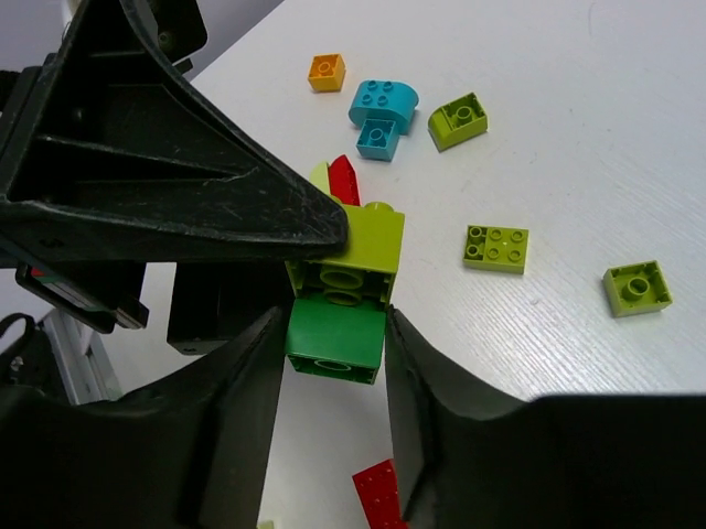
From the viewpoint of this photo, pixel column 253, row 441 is 9.8 centimetres away.
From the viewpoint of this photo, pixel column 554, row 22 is 41.7 centimetres away.
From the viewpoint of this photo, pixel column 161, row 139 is 12.4 centimetres away.
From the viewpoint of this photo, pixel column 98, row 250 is 11.0 centimetres away.
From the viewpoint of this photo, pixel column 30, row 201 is 9.7 centimetres away.
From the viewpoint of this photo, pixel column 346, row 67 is 48.3 centimetres away.
